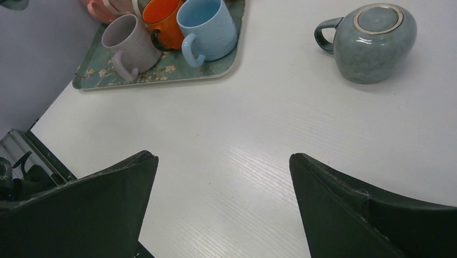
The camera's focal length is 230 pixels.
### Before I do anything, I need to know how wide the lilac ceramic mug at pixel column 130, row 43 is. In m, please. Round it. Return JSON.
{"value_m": 0.09}

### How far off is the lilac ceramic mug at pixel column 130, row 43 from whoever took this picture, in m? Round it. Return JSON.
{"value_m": 0.46}

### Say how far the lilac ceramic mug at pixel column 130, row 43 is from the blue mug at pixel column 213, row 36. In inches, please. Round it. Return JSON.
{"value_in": 7}

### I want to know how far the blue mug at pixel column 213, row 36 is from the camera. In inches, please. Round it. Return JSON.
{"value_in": 16}

